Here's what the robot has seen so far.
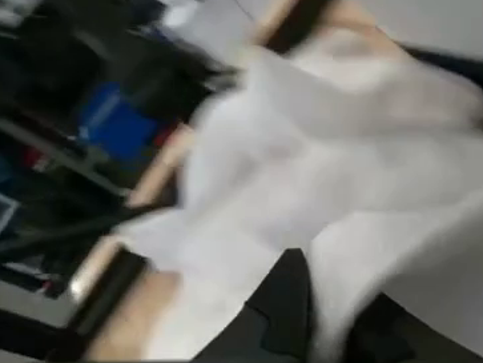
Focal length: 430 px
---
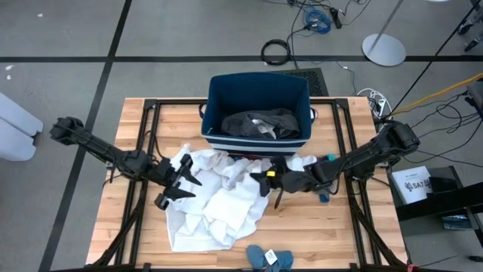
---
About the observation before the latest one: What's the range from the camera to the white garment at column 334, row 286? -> 8.4 centimeters
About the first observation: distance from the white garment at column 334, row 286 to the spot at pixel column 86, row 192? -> 256.6 centimeters
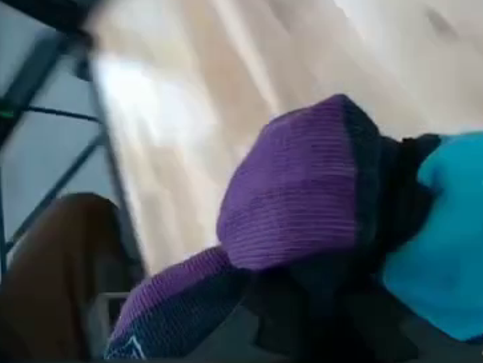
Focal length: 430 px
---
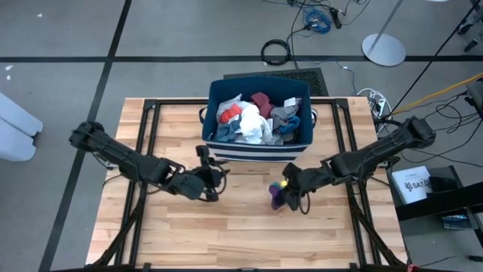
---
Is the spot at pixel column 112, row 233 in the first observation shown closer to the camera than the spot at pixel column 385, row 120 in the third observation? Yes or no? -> no
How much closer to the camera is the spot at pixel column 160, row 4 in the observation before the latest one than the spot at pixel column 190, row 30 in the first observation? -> 116.3 centimeters
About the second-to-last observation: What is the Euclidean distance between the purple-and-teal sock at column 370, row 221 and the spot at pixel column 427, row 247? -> 1.8 centimeters
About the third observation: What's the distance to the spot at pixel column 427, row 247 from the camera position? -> 9.3 centimeters
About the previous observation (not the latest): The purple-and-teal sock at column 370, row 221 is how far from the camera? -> 8.6 centimeters
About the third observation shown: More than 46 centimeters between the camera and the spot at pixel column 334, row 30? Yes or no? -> no
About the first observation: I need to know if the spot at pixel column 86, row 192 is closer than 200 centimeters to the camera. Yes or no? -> no
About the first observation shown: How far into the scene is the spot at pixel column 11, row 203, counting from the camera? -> 222.2 centimeters
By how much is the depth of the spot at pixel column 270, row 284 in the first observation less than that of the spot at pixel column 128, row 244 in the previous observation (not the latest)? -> 35.1 centimeters
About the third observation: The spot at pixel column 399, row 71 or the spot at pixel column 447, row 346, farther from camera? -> the spot at pixel column 399, row 71
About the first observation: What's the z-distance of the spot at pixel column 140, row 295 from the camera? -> 55.2 centimeters
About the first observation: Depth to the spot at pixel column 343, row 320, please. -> 7.4 centimeters
